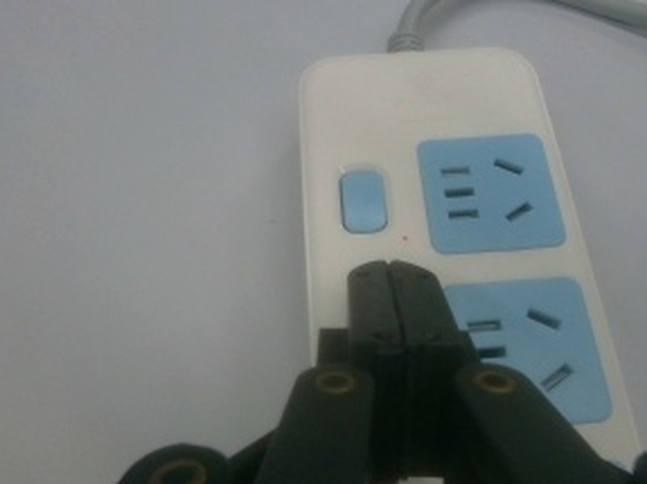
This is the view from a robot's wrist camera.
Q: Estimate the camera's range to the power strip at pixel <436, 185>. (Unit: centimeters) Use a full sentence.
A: Seen from the camera, the power strip at pixel <436, 185> lies at a depth of 12.9 cm.
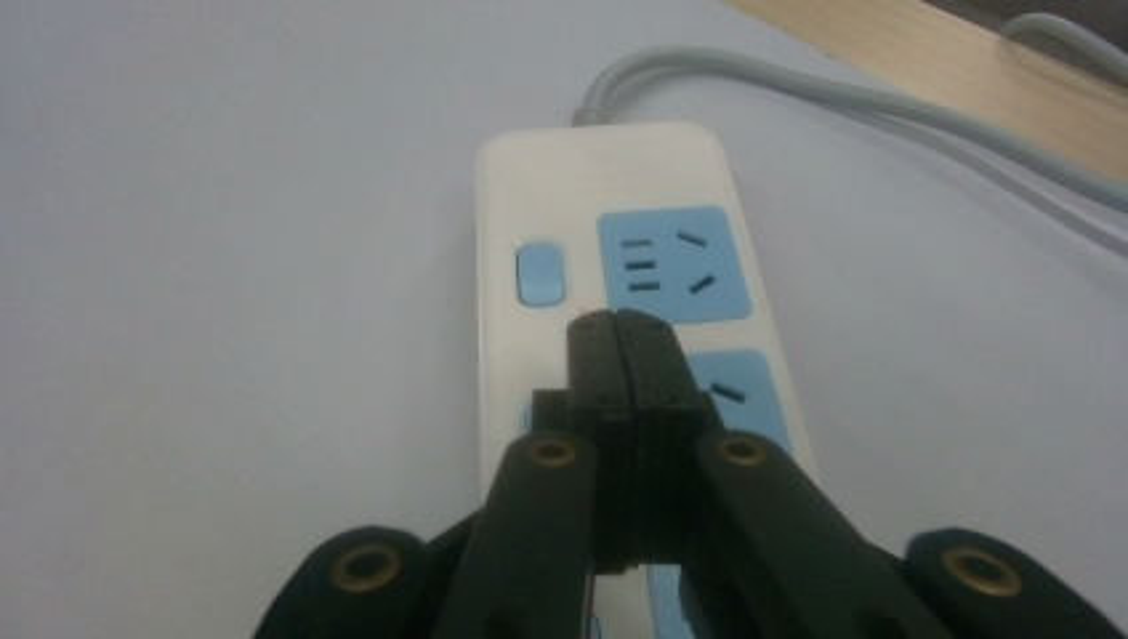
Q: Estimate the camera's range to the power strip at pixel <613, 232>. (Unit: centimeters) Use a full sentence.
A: Seen from the camera, the power strip at pixel <613, 232> lies at a depth of 15.0 cm.
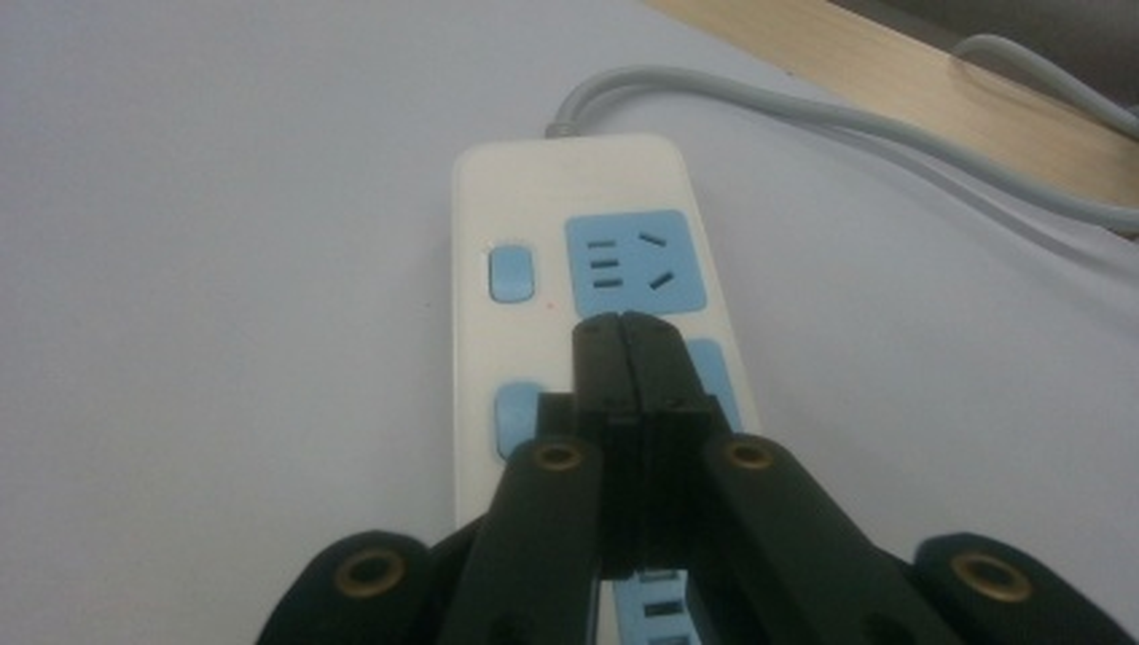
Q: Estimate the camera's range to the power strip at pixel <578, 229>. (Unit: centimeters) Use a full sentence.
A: Seen from the camera, the power strip at pixel <578, 229> lies at a depth of 16.4 cm.
